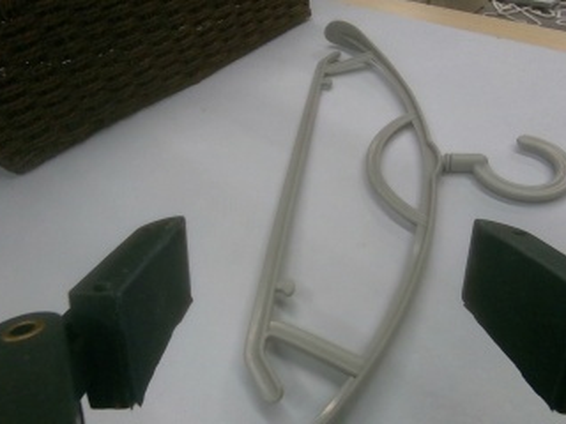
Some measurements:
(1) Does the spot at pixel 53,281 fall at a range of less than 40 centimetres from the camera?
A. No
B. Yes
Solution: B
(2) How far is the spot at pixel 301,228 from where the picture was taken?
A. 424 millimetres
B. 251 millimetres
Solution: B
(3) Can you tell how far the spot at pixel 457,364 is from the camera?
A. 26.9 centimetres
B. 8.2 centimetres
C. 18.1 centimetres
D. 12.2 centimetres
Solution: C
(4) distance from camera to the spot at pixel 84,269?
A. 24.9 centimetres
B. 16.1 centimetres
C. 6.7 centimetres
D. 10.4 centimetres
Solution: A
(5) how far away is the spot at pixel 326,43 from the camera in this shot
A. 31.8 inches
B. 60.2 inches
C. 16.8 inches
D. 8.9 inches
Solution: C
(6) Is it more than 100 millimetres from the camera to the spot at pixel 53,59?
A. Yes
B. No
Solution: A
